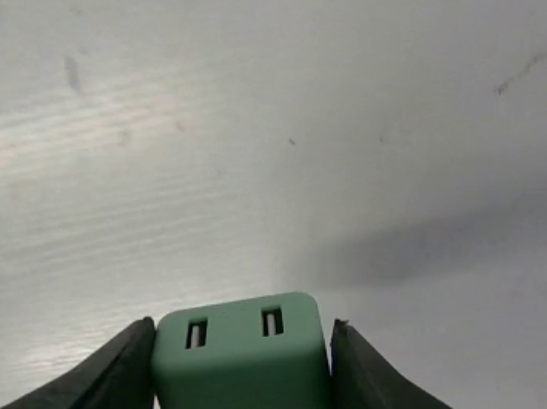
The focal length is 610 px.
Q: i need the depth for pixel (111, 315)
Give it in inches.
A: 9 inches
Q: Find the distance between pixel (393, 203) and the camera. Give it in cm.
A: 21 centimetres
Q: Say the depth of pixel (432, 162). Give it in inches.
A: 8 inches
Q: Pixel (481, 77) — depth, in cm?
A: 19 centimetres
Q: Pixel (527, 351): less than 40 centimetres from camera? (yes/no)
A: yes
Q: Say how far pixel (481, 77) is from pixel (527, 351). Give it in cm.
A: 10 centimetres
